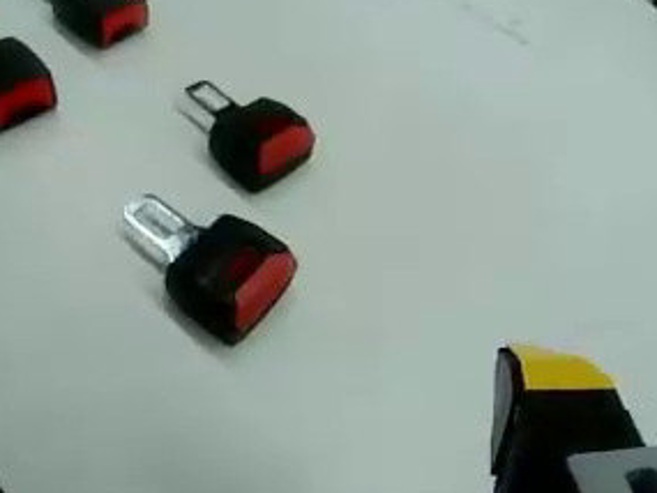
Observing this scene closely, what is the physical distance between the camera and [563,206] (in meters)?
0.362

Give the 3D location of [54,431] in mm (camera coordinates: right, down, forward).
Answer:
(-107, 84, 172)

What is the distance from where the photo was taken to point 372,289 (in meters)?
0.264

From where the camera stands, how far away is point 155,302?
221mm

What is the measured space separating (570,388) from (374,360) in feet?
0.485

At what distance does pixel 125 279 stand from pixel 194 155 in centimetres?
9.4

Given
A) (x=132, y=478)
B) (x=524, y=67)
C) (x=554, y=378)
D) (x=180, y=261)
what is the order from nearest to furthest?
(x=554, y=378), (x=132, y=478), (x=180, y=261), (x=524, y=67)

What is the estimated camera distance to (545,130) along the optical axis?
420 mm

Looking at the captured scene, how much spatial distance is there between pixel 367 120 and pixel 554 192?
0.545ft

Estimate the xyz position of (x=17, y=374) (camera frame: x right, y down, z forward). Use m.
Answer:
(-0.130, 0.063, 0.178)

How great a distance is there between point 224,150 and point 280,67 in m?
0.122

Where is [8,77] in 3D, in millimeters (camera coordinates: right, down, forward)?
(-185, -95, 227)

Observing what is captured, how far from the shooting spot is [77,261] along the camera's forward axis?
0.715ft

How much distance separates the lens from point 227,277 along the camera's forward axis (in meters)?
0.211

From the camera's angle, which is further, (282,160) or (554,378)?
(282,160)

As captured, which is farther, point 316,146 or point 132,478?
point 316,146

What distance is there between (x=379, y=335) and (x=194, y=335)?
0.092m

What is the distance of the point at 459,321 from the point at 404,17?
34.3cm

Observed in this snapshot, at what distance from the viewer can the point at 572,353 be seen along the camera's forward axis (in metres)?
0.281

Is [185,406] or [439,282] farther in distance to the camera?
[439,282]

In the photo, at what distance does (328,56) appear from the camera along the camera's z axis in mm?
383

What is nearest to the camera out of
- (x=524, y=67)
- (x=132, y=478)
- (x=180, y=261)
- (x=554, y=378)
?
(x=554, y=378)

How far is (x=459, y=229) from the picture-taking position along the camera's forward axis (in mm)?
311
